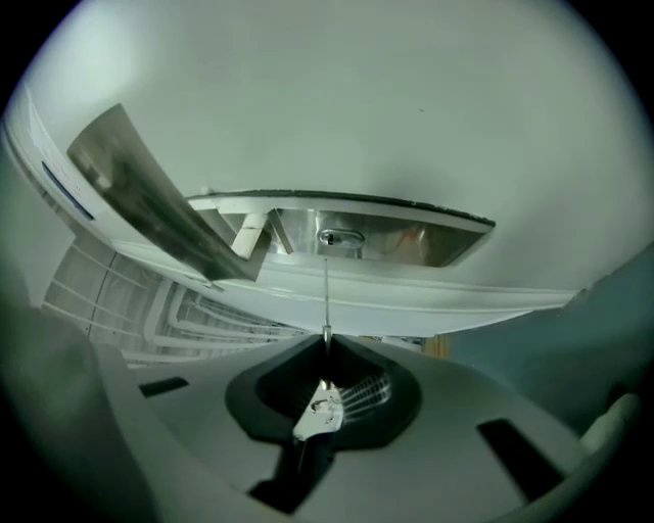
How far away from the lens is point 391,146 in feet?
0.206

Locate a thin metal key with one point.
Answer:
[325, 296]

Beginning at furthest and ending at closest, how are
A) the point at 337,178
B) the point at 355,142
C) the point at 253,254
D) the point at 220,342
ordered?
the point at 220,342
the point at 253,254
the point at 337,178
the point at 355,142

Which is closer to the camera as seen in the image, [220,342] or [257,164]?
[257,164]

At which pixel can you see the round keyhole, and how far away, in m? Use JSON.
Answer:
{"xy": [341, 239], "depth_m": 0.128}

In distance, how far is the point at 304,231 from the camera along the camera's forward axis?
0.127m

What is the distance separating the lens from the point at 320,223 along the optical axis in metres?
0.116

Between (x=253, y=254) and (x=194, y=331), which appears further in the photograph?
(x=194, y=331)

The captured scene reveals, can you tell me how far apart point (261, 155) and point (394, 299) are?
0.984 ft

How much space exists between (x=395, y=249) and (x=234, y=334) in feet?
6.865

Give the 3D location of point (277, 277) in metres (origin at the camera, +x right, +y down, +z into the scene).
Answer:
(-0.091, 0.033, 0.271)

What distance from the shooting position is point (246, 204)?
11.0cm

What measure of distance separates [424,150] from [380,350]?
110mm

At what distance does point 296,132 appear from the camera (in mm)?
63

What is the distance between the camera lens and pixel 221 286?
52.9 cm

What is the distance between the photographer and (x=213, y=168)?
3.30 inches

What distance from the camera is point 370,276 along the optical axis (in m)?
0.215

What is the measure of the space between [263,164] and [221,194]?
5.2 centimetres

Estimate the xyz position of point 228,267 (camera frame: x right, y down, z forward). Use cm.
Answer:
(-7.5, 0.6, 10.5)
